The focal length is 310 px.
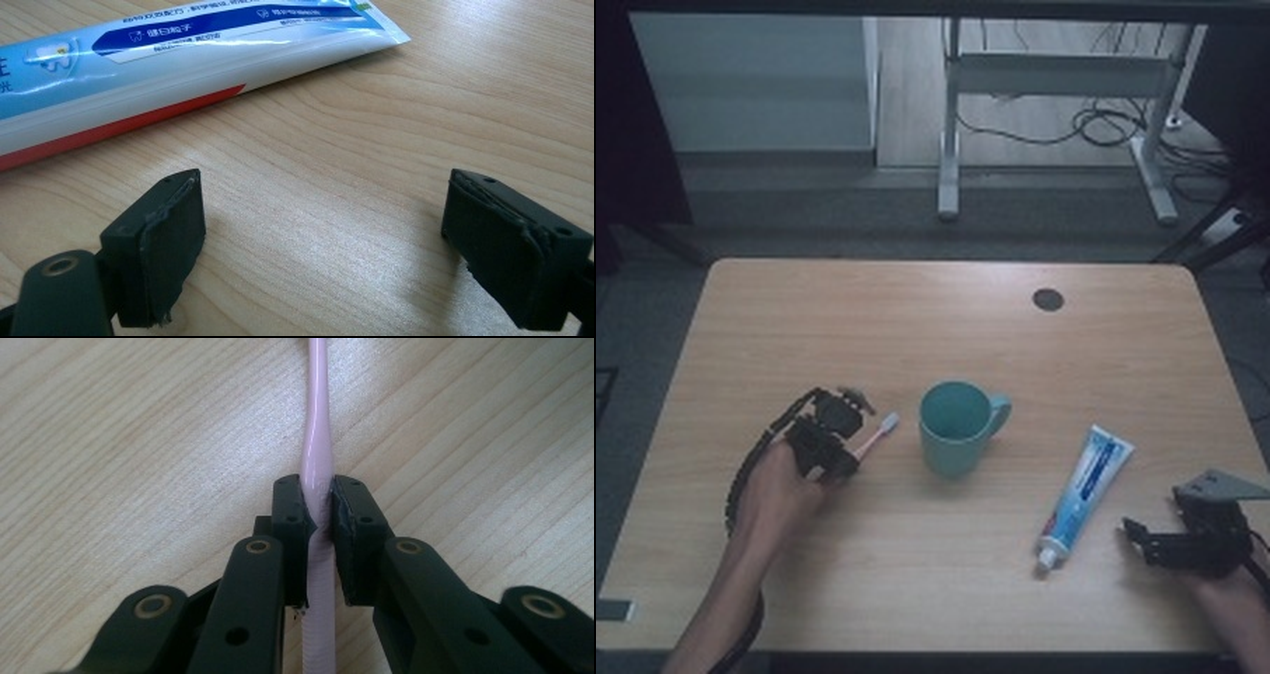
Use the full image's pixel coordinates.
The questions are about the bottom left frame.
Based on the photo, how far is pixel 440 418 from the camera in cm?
11.1

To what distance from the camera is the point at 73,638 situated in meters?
0.11

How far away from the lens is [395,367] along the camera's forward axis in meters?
0.11

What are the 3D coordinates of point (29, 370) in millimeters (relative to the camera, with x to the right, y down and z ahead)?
(-97, -49, 110)

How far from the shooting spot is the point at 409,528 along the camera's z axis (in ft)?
0.37

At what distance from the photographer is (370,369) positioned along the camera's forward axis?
0.363ft

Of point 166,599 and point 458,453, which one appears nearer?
point 166,599

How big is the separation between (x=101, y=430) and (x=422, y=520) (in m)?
0.12

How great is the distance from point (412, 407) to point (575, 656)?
0.284 ft

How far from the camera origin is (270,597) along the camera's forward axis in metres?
0.06

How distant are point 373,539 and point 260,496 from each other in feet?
0.16

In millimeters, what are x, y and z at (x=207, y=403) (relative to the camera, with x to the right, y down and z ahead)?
(-33, -38, 111)

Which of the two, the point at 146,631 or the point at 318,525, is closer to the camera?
the point at 146,631

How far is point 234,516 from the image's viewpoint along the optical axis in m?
0.11

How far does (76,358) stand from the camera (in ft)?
0.36

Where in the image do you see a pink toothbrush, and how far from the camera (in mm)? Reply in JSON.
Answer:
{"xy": [317, 444], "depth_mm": 101}
